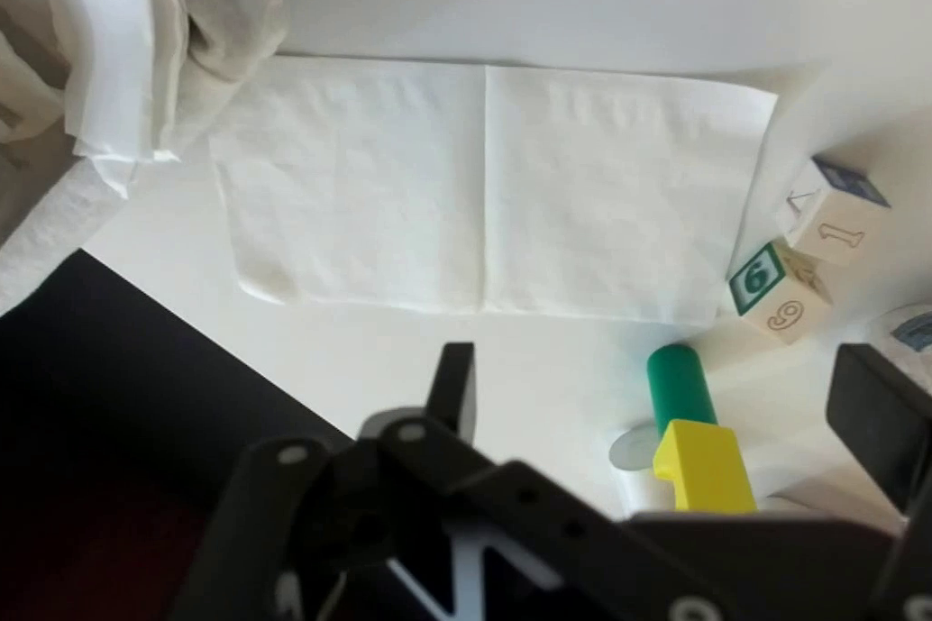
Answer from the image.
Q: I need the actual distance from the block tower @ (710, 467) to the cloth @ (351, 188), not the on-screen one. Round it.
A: Approx. 20 centimetres
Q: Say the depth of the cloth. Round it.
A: Approx. 31 centimetres
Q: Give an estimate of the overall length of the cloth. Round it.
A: Approx. 24 centimetres
